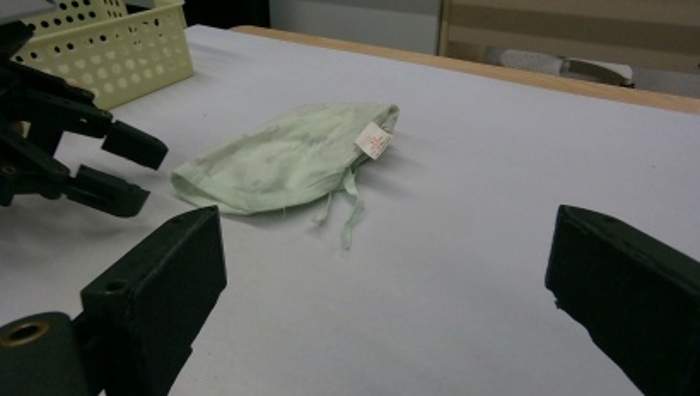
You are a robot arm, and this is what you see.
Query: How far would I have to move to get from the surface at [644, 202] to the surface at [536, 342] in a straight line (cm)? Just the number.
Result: 14.1
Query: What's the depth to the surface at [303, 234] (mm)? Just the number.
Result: 232
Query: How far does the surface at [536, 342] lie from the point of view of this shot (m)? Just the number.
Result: 0.168
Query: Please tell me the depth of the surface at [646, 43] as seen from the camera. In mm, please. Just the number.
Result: 1109
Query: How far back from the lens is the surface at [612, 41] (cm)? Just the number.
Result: 115.7
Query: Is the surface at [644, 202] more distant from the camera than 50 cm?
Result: nope
